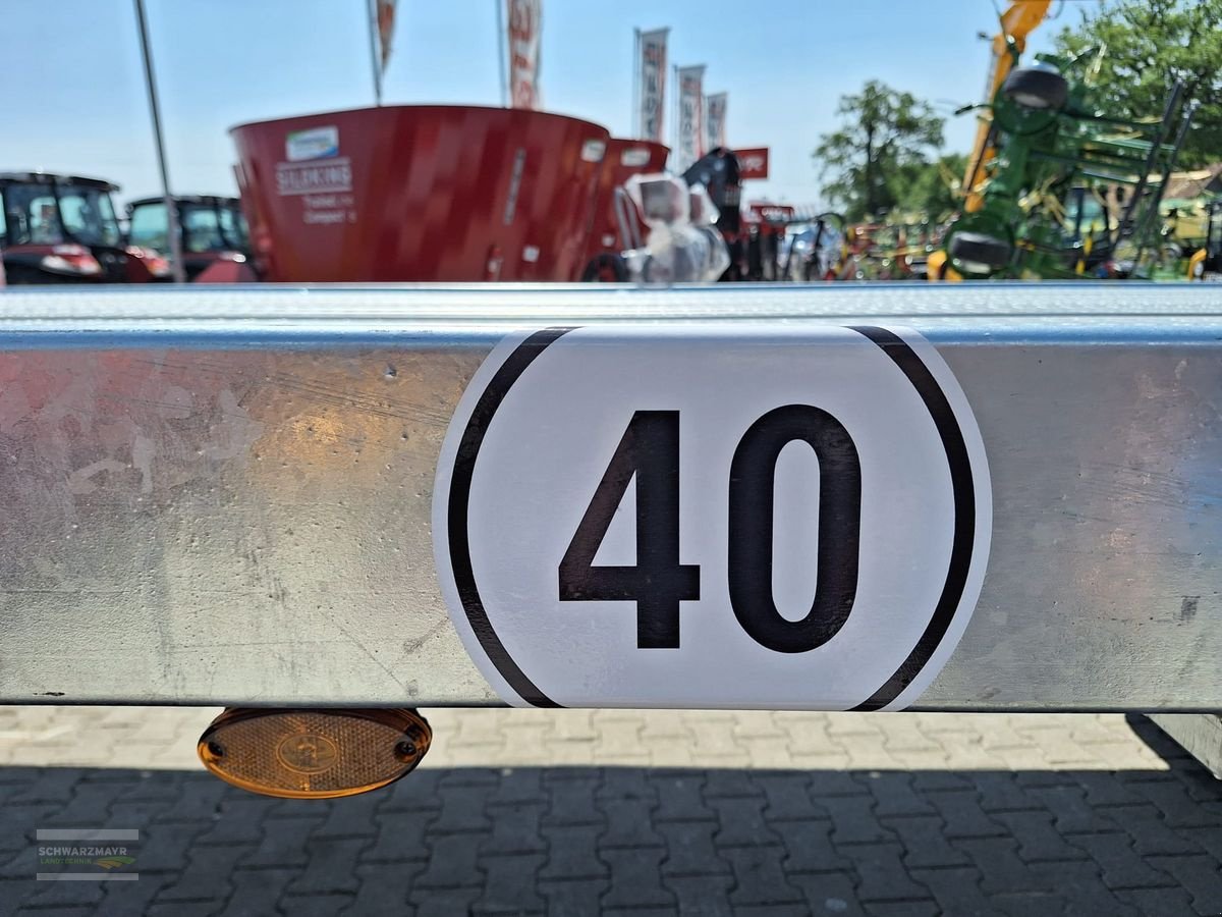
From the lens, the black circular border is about 44.2 centimetres away.
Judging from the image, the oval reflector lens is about 8.8 centimetres long.
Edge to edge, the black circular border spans 18.8 centimetres.
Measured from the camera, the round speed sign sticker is 45.0 centimetres away.
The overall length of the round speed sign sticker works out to 20.1 centimetres.
